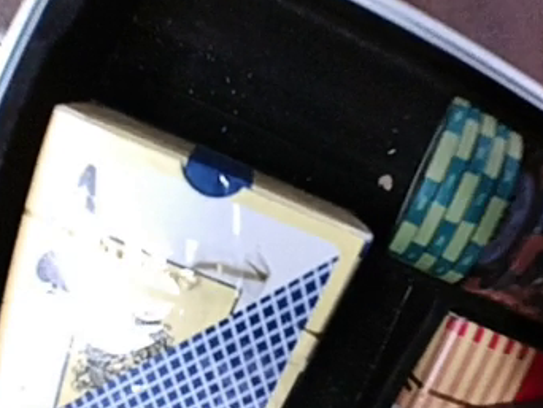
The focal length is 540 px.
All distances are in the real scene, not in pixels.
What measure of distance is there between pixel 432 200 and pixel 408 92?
1.35 inches

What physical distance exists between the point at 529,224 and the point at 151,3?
10.1cm

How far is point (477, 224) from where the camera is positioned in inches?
4.05

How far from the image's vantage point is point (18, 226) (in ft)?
0.362

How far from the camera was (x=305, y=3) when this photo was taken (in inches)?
4.39

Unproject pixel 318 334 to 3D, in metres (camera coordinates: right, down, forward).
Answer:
(0.009, 0.026, 0.106)

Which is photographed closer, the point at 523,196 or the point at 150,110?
the point at 523,196

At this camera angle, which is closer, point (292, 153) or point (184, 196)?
point (184, 196)

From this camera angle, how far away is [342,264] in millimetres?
102

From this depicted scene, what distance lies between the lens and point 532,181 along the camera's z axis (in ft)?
0.342

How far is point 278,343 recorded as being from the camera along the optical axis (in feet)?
0.345

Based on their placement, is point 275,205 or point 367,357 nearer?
point 275,205

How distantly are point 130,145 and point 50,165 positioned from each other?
0.016 metres

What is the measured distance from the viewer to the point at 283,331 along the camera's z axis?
105 mm

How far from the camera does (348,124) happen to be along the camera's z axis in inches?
5.30

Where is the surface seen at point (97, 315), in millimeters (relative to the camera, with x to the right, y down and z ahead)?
(-35, 22, 103)

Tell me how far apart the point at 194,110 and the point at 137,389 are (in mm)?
66

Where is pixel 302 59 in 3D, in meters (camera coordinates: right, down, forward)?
(0.007, -0.034, 0.126)

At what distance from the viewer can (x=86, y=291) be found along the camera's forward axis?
0.101 m

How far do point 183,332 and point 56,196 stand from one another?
0.036 meters

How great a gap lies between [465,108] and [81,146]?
7.7 cm
